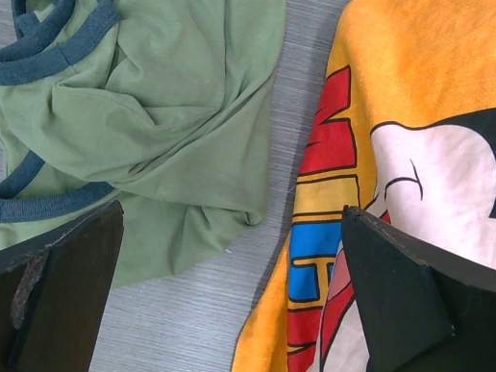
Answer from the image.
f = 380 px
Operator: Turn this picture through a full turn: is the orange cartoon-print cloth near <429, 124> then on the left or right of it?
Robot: Right
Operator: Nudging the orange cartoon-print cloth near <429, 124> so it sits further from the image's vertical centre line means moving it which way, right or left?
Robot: Right
